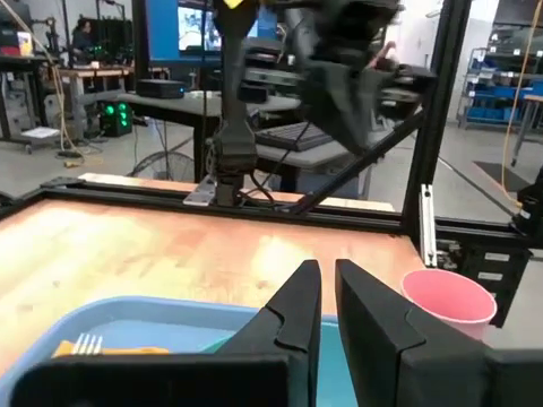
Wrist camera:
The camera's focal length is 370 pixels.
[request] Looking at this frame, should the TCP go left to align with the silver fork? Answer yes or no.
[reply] Yes.
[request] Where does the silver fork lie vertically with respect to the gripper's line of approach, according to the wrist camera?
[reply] Down 21.1 cm.
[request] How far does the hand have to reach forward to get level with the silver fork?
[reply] 21.5 cm.
